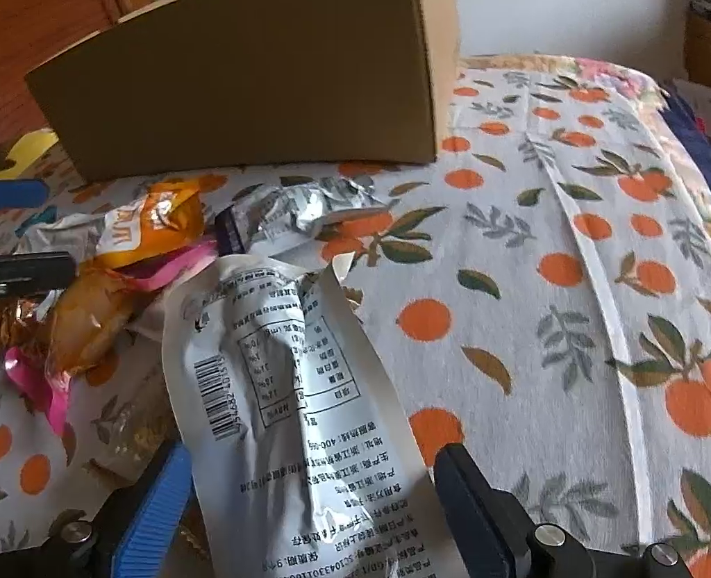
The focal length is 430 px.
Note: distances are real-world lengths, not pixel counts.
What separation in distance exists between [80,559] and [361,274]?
151 millimetres

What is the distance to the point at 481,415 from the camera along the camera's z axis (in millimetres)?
132

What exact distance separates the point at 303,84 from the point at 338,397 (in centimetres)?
17.7

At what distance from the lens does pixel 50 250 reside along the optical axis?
0.198m

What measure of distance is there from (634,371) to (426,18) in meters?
0.180

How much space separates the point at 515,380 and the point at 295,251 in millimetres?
116

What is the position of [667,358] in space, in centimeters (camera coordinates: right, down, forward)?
(12.2, 2.2, 13.2)

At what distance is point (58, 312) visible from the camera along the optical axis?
152mm

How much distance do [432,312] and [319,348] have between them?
0.064m

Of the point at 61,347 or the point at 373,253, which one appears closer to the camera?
the point at 61,347

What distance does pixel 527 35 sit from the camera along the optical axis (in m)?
1.576

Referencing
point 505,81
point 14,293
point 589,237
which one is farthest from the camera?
point 505,81

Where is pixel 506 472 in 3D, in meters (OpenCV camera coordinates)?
(0.048, 0.055, 0.117)

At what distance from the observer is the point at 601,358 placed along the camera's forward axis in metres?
0.138

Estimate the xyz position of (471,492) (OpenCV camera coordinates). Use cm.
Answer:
(2.6, 4.3, 8.2)

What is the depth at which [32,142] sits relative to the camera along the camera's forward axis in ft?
1.855

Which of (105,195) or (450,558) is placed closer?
(450,558)

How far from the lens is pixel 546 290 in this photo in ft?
0.538

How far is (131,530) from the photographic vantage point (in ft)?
0.209

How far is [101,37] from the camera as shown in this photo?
0.201 metres

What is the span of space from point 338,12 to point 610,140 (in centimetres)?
19.1

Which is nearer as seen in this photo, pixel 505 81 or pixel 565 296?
pixel 565 296

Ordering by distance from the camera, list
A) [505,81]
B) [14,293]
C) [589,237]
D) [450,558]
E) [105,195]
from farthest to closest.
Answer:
[505,81] > [105,195] > [589,237] > [14,293] > [450,558]
